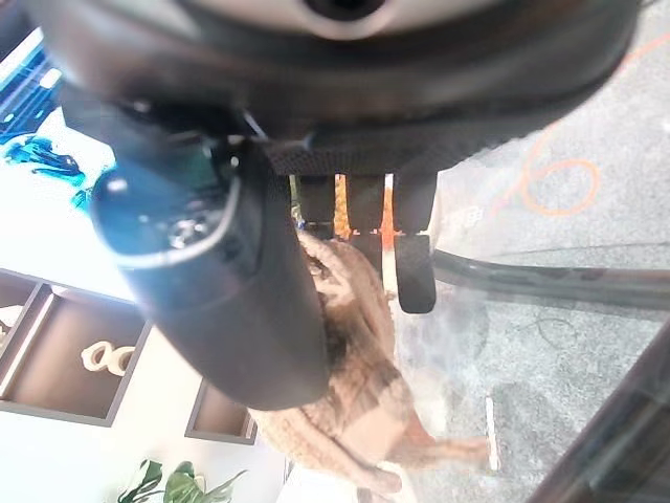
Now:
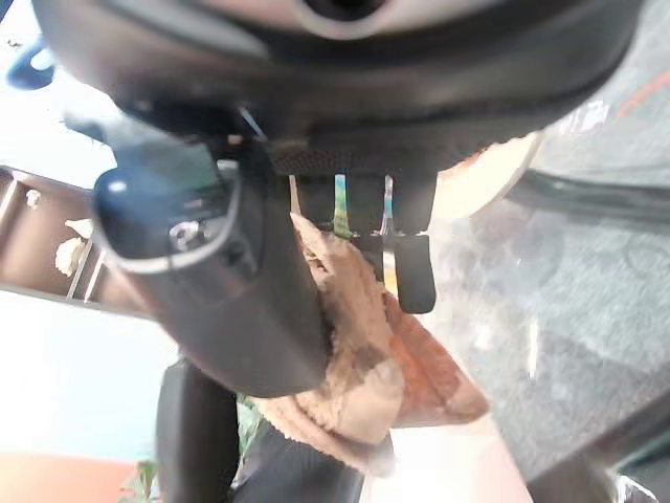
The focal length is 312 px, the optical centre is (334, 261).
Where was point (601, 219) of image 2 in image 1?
[514, 295]
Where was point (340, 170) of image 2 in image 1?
on the gripper
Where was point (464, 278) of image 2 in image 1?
[409, 353]
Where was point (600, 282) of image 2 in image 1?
[522, 353]
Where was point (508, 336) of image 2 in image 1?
[453, 413]
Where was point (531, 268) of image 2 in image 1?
[465, 342]
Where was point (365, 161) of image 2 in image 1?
on the gripper
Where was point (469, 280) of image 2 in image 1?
[414, 355]
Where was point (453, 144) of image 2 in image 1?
on the gripper
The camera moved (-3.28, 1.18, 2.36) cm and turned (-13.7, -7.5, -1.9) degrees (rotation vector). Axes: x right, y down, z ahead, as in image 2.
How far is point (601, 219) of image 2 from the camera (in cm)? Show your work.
Match in image 1: (514, 295)
Lens distortion: small
Corrected for the turn = (514, 295) rotated by (13.7, 7.5, 1.9) degrees = (573, 227)
Shift in x = 573 - 601 = -28 px
Pixels from centre = 573 - 334 = 239 px
Depth = (focal length × move right - pixels from centre × move ahead) / shift = (312 × (-3.28) - 239 × 2.36) / (-28) = (-1023.36 - 564.04) / (-28) = -1587.4 / (-28) = 56.7 cm
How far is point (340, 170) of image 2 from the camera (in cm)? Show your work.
Match in image 1: it moves with the camera, so can't triangulate
Depth ≈ 7.2 cm
